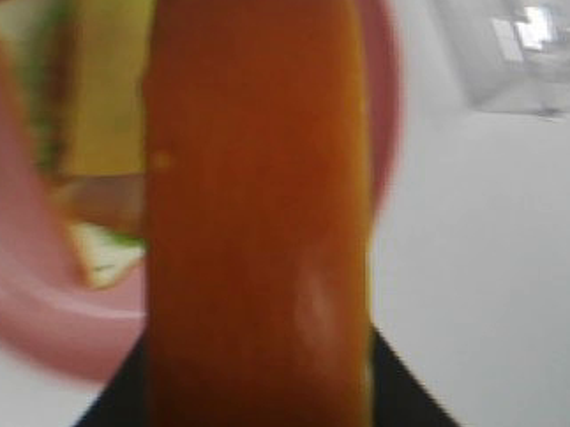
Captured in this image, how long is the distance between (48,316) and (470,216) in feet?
0.691

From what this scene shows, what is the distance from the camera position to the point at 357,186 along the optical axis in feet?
0.239

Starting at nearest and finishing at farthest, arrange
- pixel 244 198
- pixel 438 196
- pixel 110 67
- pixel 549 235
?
pixel 244 198
pixel 110 67
pixel 438 196
pixel 549 235

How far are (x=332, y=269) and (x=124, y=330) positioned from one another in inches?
10.63

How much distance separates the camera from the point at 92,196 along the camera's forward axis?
11.03 inches

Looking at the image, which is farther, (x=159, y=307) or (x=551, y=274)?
(x=551, y=274)

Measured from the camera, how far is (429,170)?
41.6cm

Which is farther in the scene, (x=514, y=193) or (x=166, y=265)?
(x=514, y=193)

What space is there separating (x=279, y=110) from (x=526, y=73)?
1.300 feet

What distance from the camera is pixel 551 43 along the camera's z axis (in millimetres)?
449

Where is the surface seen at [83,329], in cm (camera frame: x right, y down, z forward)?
(-7.4, 4.3, 32.4)

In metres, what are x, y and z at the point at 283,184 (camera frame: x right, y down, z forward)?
(0.000, -0.002, 0.071)

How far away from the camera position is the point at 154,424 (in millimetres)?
74

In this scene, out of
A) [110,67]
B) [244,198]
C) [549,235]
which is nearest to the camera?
[244,198]

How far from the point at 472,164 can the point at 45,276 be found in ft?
0.703

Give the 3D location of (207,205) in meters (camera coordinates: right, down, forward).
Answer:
(-0.006, -0.001, 0.070)

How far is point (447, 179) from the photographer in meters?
0.422

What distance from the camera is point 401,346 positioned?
16.17 inches

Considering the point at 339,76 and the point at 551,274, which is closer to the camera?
the point at 339,76

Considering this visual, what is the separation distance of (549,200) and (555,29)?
0.088 m

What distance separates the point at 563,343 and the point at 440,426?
399 mm

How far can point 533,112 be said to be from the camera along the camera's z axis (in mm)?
446

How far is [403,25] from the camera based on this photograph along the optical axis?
40.5 cm
